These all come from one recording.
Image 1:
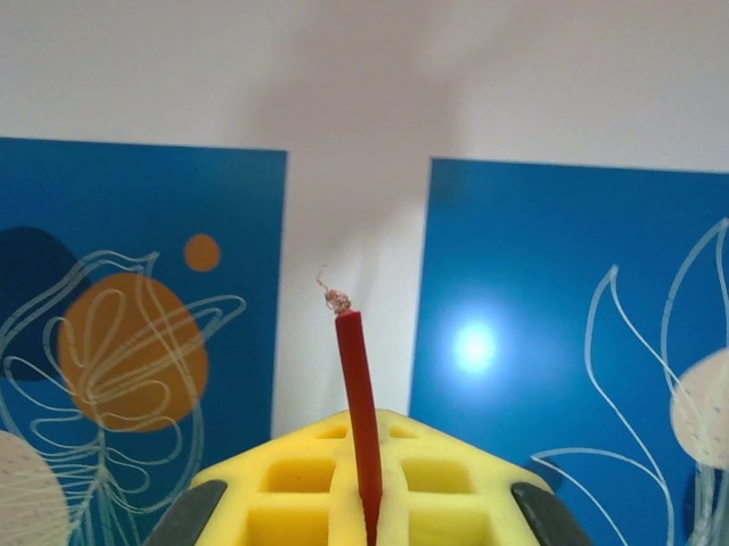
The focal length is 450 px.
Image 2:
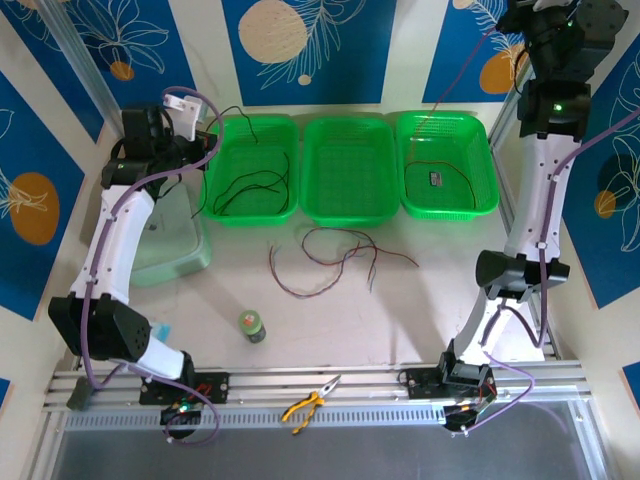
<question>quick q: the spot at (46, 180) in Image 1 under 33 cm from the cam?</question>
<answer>No.</answer>
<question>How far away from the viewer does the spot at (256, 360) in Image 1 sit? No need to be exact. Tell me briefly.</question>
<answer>The spot at (256, 360) in Image 1 sits about 41 cm away.</answer>
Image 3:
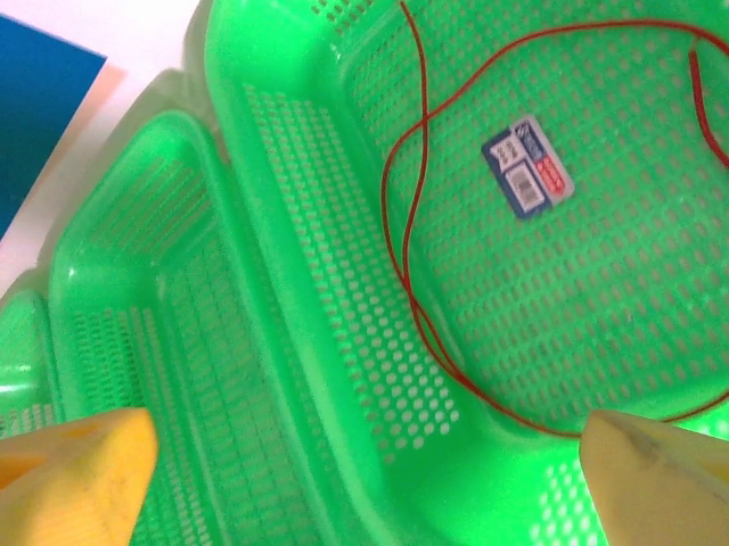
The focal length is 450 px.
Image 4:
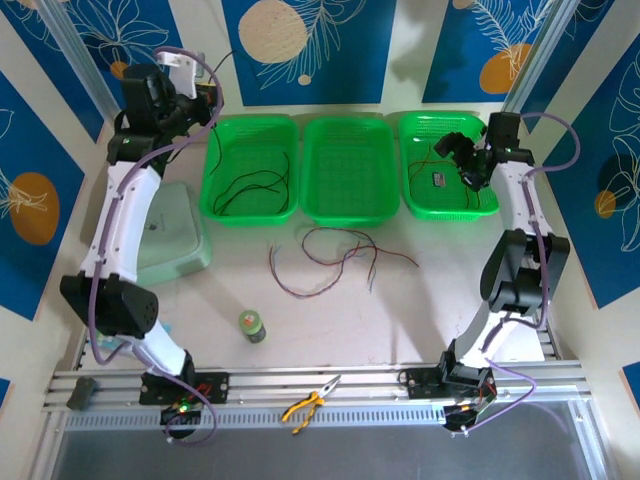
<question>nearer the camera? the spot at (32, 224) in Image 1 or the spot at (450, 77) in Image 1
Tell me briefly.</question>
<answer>The spot at (450, 77) in Image 1 is nearer.</answer>
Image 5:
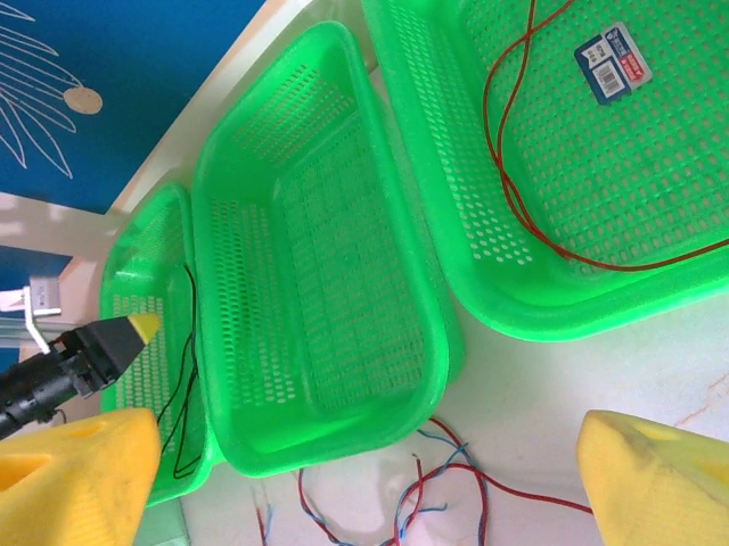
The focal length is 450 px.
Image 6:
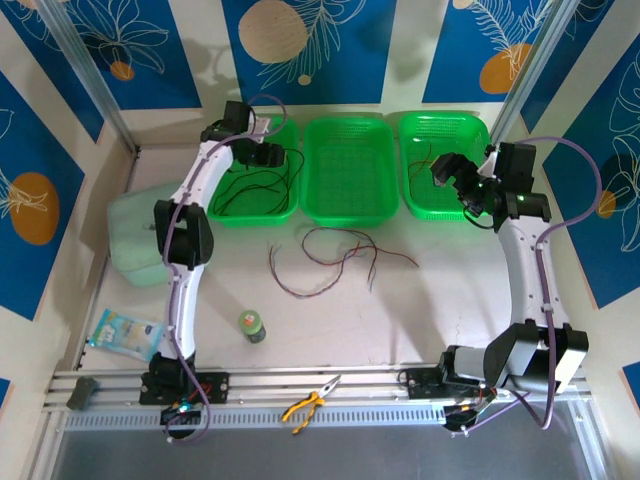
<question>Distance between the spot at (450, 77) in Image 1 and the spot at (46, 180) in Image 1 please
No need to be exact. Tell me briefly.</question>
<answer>About 39 cm, straight-line.</answer>
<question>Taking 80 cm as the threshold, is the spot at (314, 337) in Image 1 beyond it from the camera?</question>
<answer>No.</answer>
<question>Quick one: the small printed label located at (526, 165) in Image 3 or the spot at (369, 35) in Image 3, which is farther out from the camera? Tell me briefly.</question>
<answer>The farther one is the spot at (369, 35) in Image 3.</answer>
